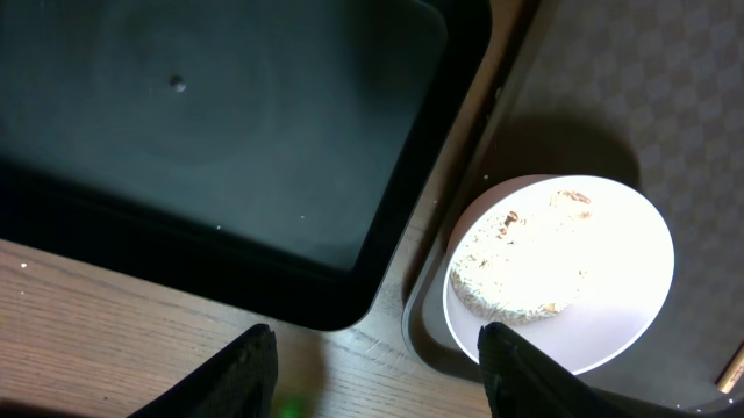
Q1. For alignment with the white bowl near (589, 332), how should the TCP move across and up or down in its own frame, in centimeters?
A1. Right: 13.0 cm; down: 9.4 cm.

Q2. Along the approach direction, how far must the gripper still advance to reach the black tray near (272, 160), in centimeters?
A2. 13.4 cm.

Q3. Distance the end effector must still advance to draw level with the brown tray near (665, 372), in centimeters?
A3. 12.8 cm.

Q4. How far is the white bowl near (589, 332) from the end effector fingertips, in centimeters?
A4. 18.9 cm.

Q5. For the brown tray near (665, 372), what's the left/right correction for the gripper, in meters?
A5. Right: 0.218 m.

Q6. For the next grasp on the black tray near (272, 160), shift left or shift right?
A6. Left.

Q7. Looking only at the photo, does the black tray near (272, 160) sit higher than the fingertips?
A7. Yes.

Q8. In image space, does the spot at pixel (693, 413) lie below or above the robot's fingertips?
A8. Below.

